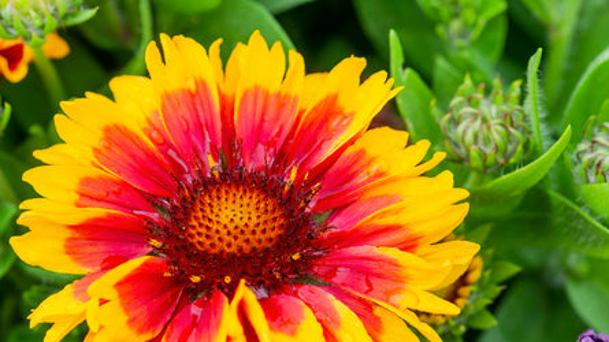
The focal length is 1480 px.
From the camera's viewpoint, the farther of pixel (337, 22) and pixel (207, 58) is pixel (337, 22).
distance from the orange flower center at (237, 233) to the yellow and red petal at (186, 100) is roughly 2.4 cm
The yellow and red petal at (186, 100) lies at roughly 24.5 cm from the camera.
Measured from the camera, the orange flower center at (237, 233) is 24.5 cm away.
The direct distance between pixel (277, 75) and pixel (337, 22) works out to 10.3 cm.
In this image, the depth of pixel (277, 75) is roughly 24.3 cm.
